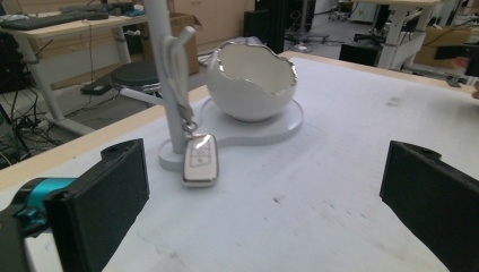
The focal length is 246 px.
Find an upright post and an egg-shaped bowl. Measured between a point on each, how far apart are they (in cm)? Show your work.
Upright post: at (158, 68), depth ≈ 25.3 cm
Egg-shaped bowl: at (252, 85), depth ≈ 31.2 cm
Gap in the image plane ≈ 10.0 cm
Depth gap = 31.2 − 25.3 = 5.9 cm
Straight-line distance = √(gap in the image plane² + depth gap²) = √(10.0² + 5.9²) = 11.6 cm
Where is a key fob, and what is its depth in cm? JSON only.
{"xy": [200, 159], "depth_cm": 29.2}
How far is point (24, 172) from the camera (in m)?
0.324
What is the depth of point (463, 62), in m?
0.405
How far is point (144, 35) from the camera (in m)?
2.081
